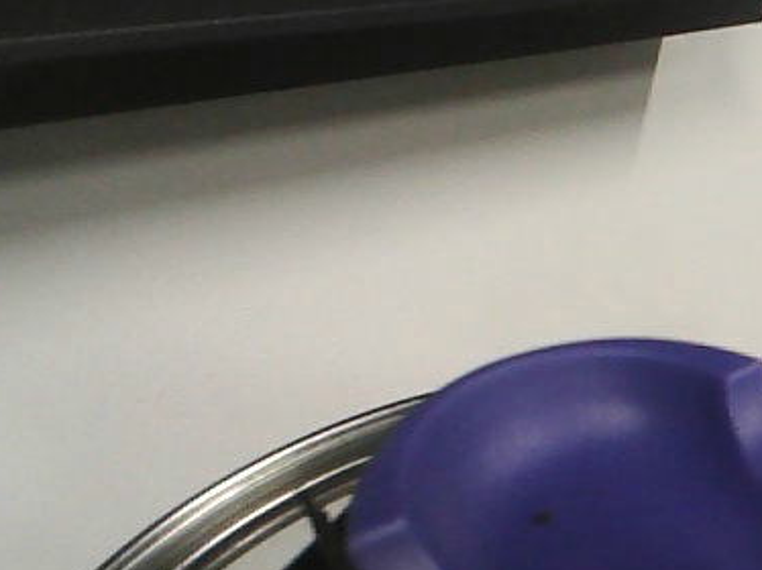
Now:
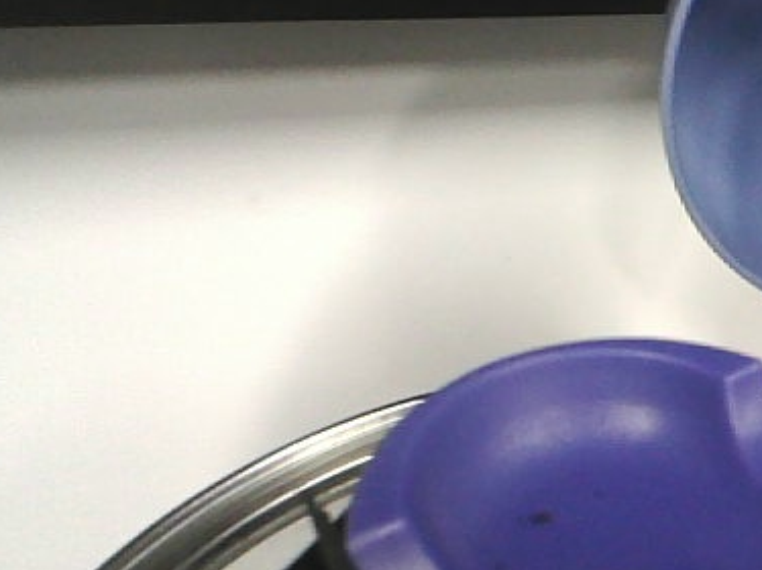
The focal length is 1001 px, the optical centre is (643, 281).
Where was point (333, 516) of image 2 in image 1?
on the gripper
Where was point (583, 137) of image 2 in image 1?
[233, 228]
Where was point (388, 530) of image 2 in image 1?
moved
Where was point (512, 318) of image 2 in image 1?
[174, 460]
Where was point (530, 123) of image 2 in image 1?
[160, 222]
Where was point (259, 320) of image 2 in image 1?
out of view
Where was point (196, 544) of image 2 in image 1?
moved
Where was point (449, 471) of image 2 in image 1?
moved
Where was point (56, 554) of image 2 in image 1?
out of view
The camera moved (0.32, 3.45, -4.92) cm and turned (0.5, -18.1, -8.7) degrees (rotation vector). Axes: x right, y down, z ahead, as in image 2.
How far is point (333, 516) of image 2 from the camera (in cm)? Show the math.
Same point in image 1: it moves with the camera, so can't triangulate
Depth by eye ≈ 10.6 cm
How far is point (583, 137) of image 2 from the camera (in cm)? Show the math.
Same point in image 1: (233, 228)
Lens distortion: small
Without the rotation = (233, 228) rotated by (-0.5, 18.1, 8.7) degrees = (580, 206)
Parallax in y = 206 - 137 = 69 px
Pixels from centre = 206 - 281 = -75 px
Depth = (focal length · move down - pixels from centre · move ahead) / parallax = (1001 · 3.45 - (-75) · (-4.92)) / 69 = (3453.45 - 369) / 69 = 3084.45 / 69 = 44.7 cm
